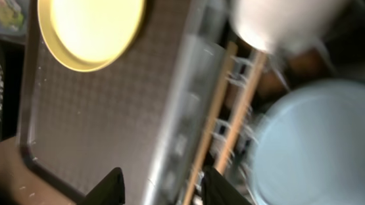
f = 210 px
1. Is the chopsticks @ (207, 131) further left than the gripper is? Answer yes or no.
no
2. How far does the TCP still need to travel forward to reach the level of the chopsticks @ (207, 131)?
0.128 m in the pointing direction.
